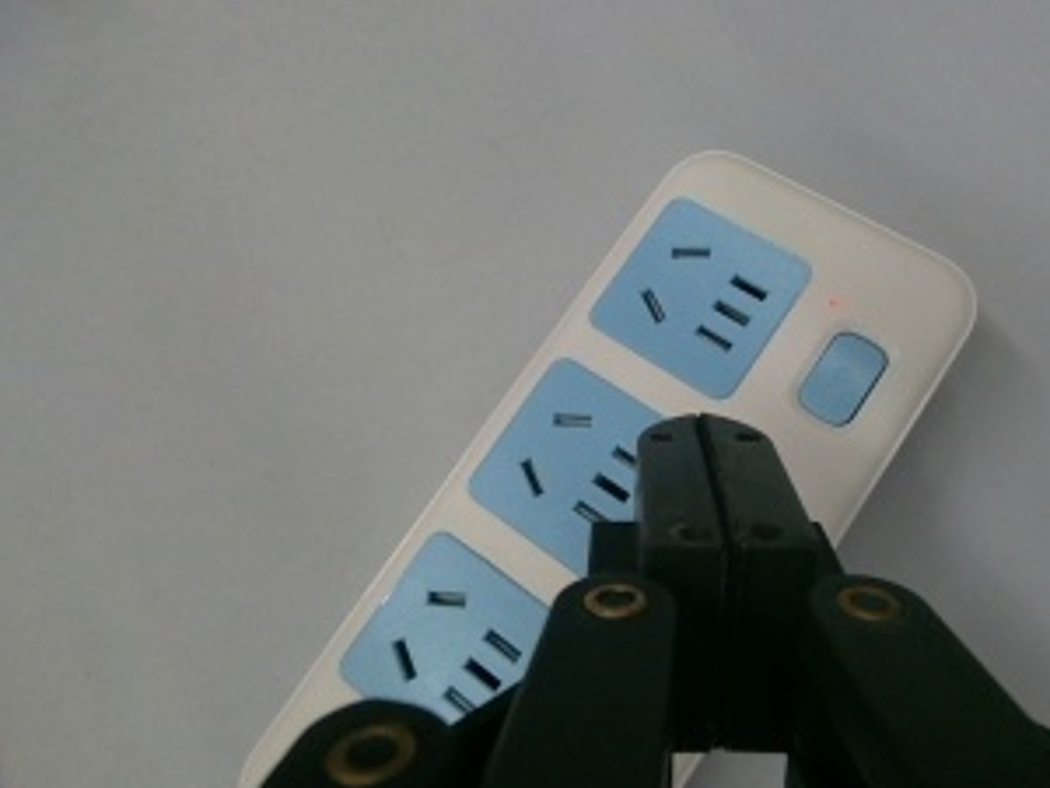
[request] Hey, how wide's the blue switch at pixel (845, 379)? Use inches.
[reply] roughly 0.4 in
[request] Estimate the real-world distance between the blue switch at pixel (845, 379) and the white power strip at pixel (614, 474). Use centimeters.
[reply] Straight line: 4.7 cm.
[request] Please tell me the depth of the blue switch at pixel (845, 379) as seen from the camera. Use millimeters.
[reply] The blue switch at pixel (845, 379) sits about 144 mm away.
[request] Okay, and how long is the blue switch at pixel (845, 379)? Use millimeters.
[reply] That's around 18 mm.
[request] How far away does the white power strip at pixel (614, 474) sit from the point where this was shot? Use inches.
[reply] 5.8 in.
